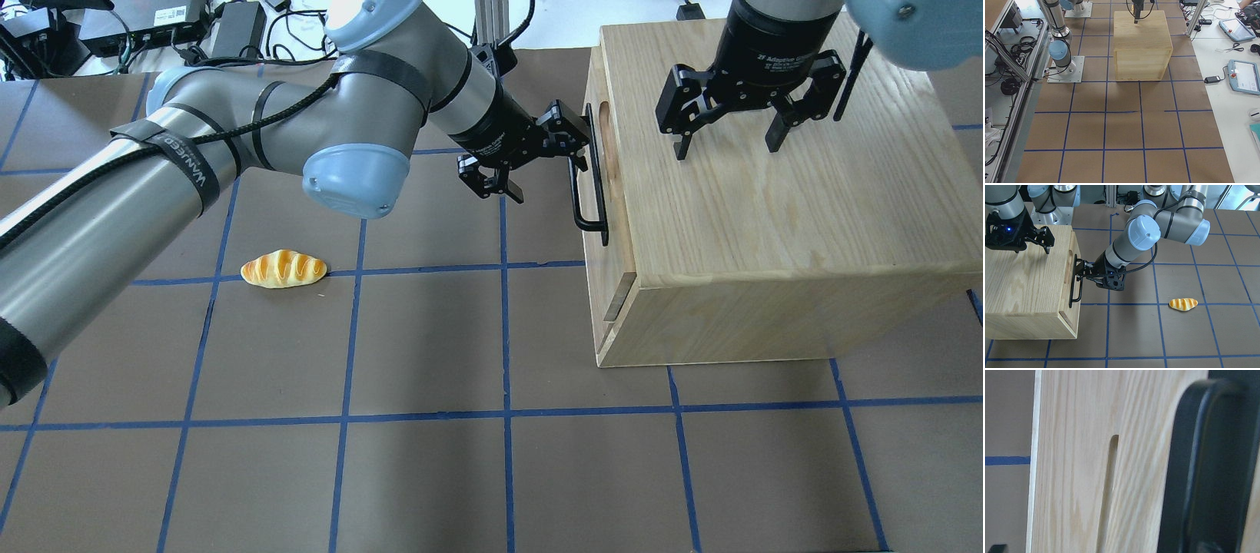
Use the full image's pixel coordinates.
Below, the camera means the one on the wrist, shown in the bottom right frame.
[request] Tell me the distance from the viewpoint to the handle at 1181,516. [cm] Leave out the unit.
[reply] 13.3
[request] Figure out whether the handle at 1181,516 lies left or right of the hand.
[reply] right
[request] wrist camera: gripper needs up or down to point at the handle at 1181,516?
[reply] up
